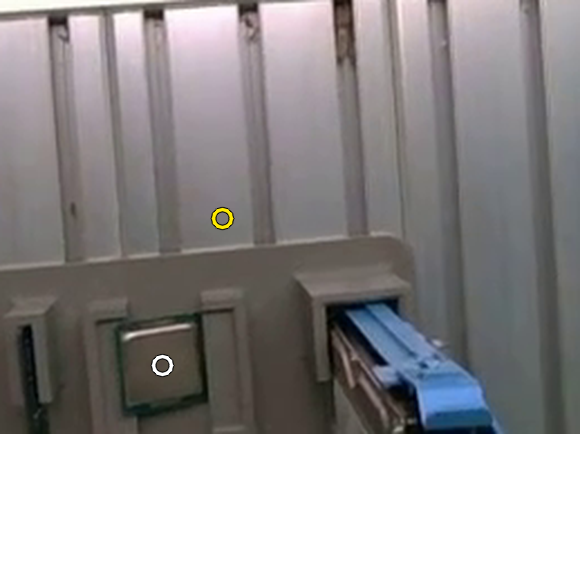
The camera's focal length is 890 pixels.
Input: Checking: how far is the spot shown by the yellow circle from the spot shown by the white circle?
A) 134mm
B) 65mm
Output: B)
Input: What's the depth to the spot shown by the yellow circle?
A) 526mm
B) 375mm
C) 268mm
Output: B)
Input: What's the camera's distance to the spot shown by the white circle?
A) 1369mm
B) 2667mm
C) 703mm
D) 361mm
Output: D)
